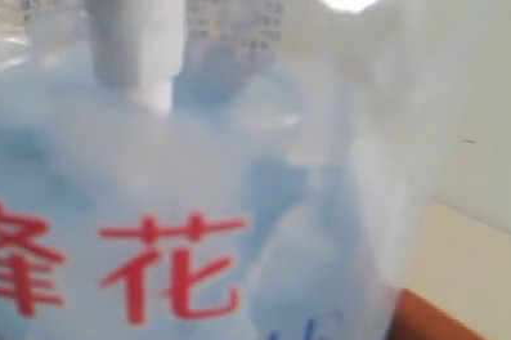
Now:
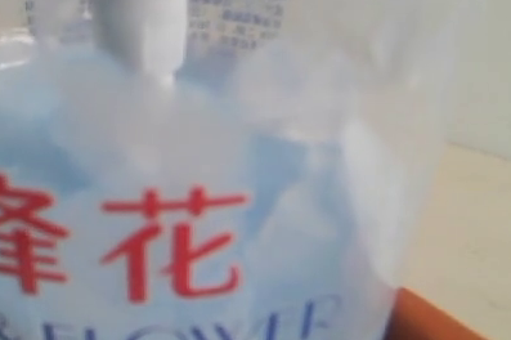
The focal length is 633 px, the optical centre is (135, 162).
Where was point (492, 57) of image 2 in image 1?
out of view
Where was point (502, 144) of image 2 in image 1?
out of view
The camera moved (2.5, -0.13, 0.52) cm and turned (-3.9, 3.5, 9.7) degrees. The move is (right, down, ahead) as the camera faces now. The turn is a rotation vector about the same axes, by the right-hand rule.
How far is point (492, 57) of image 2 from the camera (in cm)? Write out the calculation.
Same point in image 1: out of view, so can't triangulate
Depth ≈ 36.4 cm
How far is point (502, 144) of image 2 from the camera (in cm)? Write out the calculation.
Same point in image 1: out of view, so can't triangulate
Depth ≈ 39.4 cm
